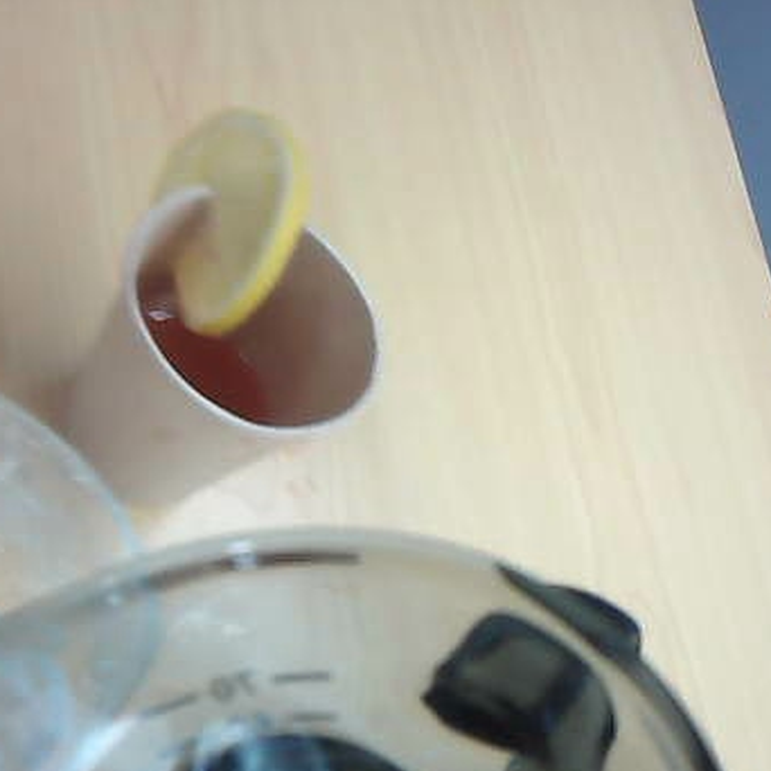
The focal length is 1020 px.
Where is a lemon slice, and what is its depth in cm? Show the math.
Location: (240, 152)
Edge pixels: (219, 114), (255, 309)
Apparent span = sqrt((255 - 219)^2 + (309 - 114)^2) = 198 px
Real span ≈ 5.8 cm
Distance = focal length * real span / apparent span = 1020 * 5.8 / 198 = 29.9 cm
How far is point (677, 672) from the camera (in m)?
0.48
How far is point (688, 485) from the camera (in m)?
0.53
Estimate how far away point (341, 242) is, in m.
0.44
